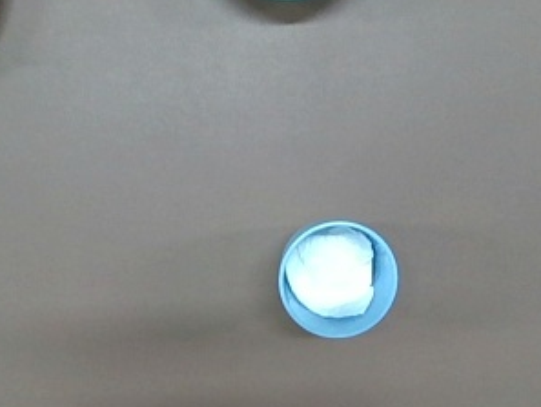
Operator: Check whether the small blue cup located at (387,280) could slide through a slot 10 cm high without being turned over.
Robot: Yes
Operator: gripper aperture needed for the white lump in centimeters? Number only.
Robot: 6.7
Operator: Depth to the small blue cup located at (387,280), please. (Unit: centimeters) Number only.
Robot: 51.7
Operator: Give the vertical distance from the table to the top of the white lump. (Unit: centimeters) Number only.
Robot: 3.4
